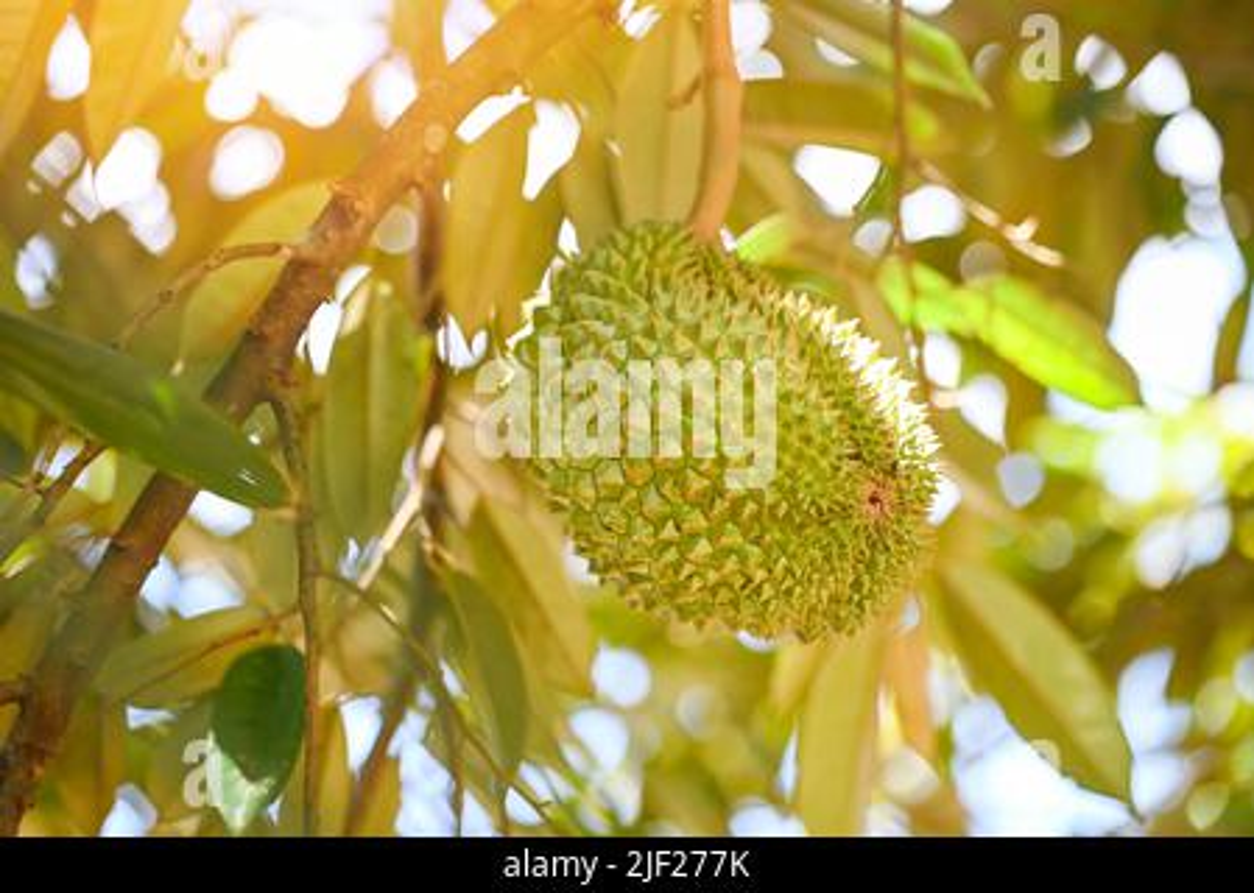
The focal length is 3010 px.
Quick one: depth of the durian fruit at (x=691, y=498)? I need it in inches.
About 52.2 in.

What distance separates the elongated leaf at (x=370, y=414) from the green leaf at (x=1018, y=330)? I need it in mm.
About 343 mm.

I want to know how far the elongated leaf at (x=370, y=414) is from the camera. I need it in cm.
About 152.1 cm.

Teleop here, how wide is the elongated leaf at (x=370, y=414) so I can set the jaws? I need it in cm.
About 5.0 cm.

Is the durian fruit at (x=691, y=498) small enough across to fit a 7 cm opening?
No.

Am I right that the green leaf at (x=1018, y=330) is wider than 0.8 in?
Yes.

